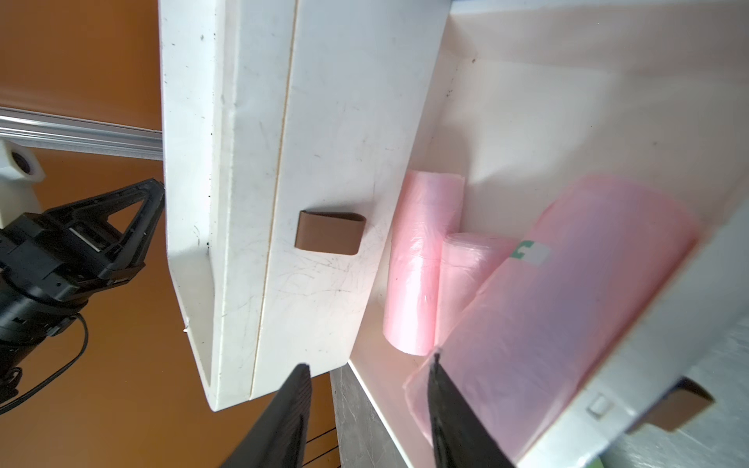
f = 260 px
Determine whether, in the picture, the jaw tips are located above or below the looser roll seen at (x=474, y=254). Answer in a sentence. In the picture, the jaw tips are below the looser roll seen at (x=474, y=254).
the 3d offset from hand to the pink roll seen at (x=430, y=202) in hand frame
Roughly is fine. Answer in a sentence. To touch the pink roll seen at (x=430, y=202), the robot must shift its gripper 42 mm right, 23 mm up and 108 mm forward.
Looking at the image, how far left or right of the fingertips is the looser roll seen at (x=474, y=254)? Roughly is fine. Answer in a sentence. The lateral move that lines the hand up with the looser roll seen at (x=474, y=254) is 61 mm right.
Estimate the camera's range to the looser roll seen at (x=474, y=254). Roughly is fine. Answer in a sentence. From the viewpoint of this photo, the looser roll seen at (x=474, y=254) is 152 mm away.
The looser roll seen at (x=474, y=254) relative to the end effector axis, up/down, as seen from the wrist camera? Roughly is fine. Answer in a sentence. The up/down offset of the looser roll seen at (x=474, y=254) from the tool axis, in the gripper frame, is 8 mm up.
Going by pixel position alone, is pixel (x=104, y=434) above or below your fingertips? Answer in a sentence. Pixel (x=104, y=434) appears below the fingertips in the photo.
